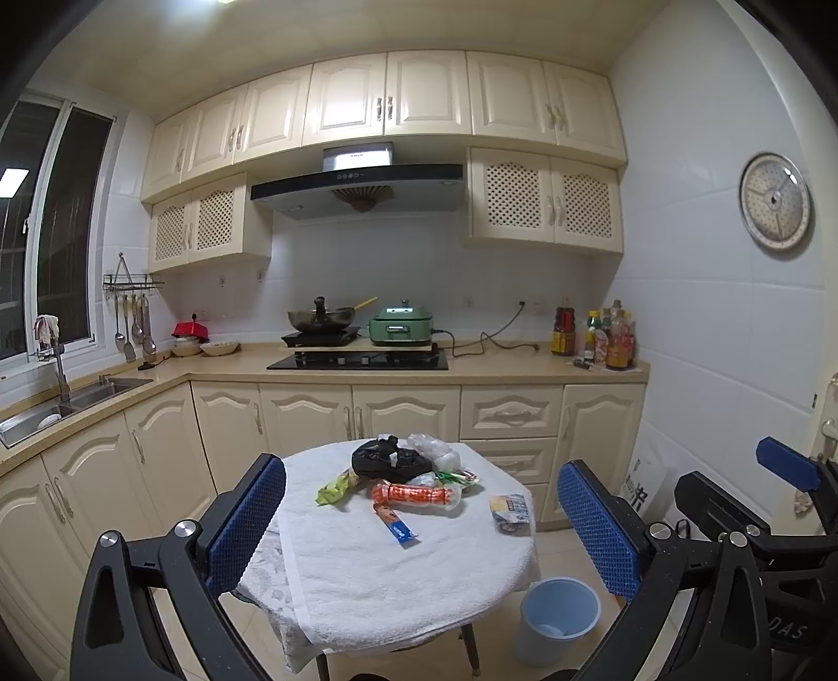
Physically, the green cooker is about 24.4 centimetres in length.
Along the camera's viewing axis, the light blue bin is 82.3 centimetres out.
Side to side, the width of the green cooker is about 14.7 centimetres.
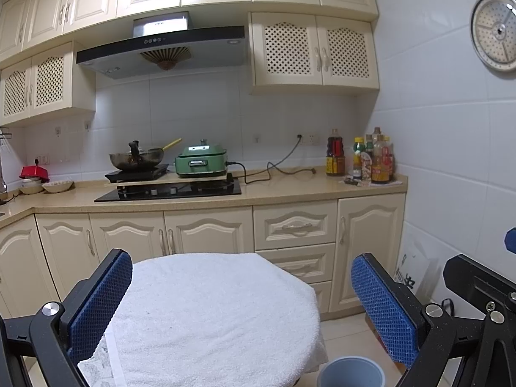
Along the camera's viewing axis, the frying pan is 134.1 centimetres out.
